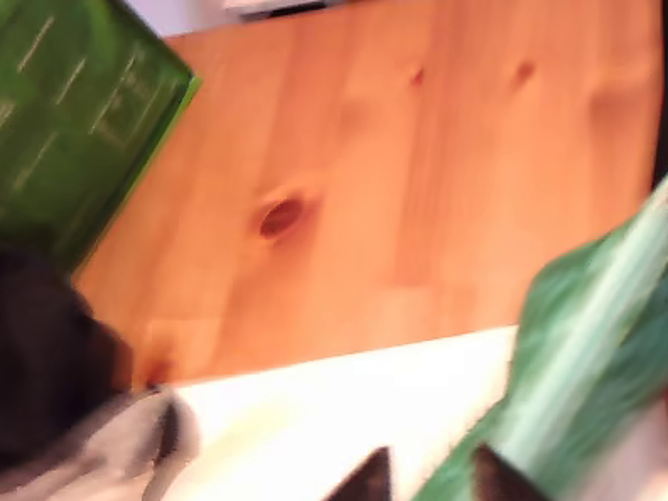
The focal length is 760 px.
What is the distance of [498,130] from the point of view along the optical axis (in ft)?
1.296

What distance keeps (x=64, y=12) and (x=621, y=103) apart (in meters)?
0.289

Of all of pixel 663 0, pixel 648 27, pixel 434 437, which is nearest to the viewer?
pixel 663 0

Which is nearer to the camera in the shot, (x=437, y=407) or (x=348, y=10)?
(x=437, y=407)

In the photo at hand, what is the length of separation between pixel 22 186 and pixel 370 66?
7.89 inches

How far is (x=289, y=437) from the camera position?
355 millimetres

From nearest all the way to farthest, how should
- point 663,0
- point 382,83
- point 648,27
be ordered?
1. point 663,0
2. point 648,27
3. point 382,83

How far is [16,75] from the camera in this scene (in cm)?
40.6

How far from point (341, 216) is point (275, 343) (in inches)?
3.01

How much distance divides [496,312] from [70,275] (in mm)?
257

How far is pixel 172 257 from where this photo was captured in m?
0.441

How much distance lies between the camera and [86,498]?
0.364 metres

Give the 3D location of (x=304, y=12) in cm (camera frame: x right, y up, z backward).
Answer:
(-1.8, 15.2, -50.6)

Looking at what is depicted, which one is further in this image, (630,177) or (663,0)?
(630,177)

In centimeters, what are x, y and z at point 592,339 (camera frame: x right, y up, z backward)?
(6.0, -2.1, -17.2)

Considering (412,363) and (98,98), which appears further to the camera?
(98,98)

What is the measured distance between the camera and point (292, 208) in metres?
0.425

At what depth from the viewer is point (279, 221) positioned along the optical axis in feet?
1.390

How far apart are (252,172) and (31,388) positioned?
6.62 inches

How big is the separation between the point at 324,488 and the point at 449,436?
0.061 meters

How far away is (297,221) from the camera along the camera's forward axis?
0.419 meters

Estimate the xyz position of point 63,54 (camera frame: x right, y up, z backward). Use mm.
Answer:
(-141, 102, -425)

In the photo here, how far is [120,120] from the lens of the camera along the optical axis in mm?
461
